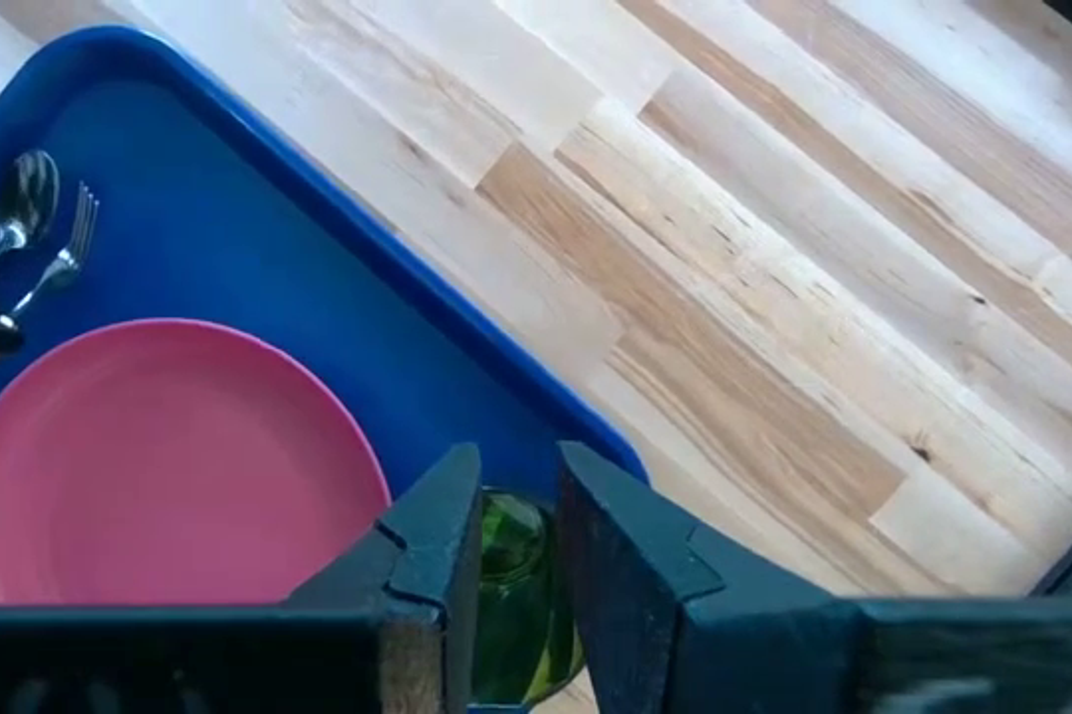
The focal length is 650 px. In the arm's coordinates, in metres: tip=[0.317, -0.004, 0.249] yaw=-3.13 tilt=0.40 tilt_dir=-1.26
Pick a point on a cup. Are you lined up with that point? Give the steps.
Cup: at (511, 578)
Going straight down, the gripper lands at: (537, 401)
Error right in the picture ≈ -0.015 m
Error up in the picture ≈ -0.098 m
Picture right, in the arm's axes = (cos(yaw), sin(yaw)) = (cos(-3.13), sin(-3.13)) = (-1.000, -0.012)
Picture up, in the arm's axes = (-sin(yaw), cos(yaw)) = (0.012, -1.000)
Move = error right * picture right + error up * picture up = -0.015 * (-1.000, -0.012) + (-0.098) * (0.012, -1.000) = (0.014, 0.098) m
New position = tip + move = (0.317, -0.004) + (0.014, 0.098) = (0.331, 0.094) m
Length of the move = sqrt(0.014^2 + 0.098^2) = 0.099 m
Lined up (within 0.02 m)? 0.099 >= 0.02, so no
